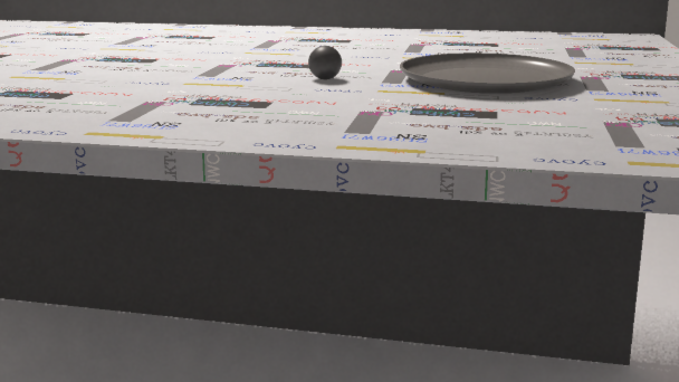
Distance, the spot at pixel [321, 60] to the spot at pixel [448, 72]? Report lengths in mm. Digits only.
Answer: 176
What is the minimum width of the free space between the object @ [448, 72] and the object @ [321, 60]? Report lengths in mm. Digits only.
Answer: 72
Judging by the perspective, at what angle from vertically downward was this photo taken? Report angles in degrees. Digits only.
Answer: 71
